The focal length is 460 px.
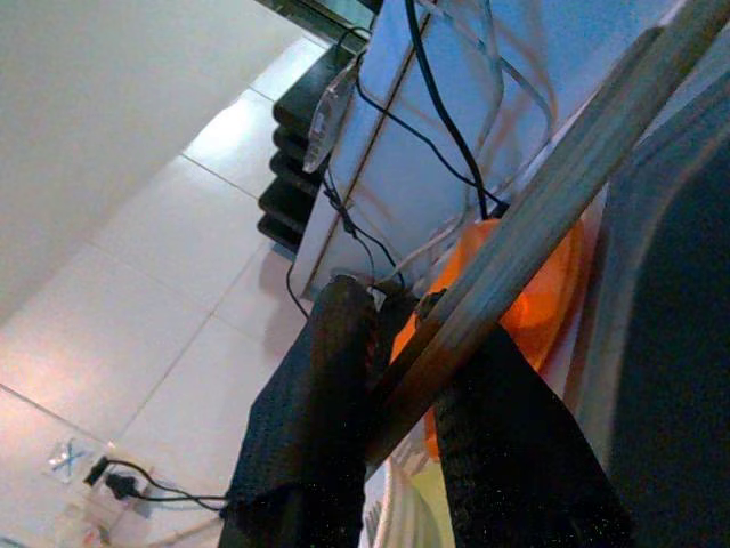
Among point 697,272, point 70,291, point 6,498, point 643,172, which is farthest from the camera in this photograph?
point 70,291

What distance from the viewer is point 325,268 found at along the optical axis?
2.723 ft

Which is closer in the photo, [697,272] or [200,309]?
[697,272]

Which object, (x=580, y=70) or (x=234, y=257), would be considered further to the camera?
(x=234, y=257)

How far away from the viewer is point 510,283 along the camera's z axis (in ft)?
0.224

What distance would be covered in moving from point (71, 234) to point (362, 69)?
70.7 centimetres

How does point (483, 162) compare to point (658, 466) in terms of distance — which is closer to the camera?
point (658, 466)

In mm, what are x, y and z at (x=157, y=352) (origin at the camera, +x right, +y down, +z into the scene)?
(-372, 153, 817)

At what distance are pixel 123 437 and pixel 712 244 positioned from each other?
0.831 meters

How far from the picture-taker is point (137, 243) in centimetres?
88.8

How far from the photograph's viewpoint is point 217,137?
103.3cm

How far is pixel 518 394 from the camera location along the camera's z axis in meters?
0.068

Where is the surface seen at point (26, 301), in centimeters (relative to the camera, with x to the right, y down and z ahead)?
(-59.7, 6.2, 79.9)

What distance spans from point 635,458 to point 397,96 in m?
0.368

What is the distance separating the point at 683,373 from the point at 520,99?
27.3 centimetres

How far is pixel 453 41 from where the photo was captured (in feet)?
1.281

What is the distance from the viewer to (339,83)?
462 millimetres

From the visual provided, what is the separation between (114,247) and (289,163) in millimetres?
404

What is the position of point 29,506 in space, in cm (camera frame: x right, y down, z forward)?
(-50.9, 36.4, 68.8)

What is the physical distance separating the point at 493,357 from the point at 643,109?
0.141 feet

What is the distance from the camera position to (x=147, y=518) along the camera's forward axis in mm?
715

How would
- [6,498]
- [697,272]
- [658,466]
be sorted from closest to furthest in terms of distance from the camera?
[658,466] → [697,272] → [6,498]

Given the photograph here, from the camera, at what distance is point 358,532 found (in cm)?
6.3
